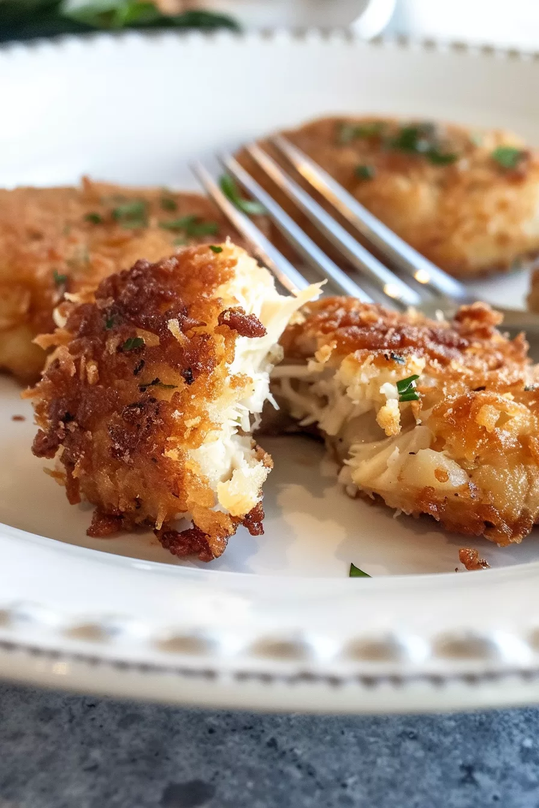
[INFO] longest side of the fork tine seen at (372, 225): 2 inches
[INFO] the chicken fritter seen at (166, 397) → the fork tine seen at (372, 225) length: 3 inches
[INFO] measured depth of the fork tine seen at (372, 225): 9 inches
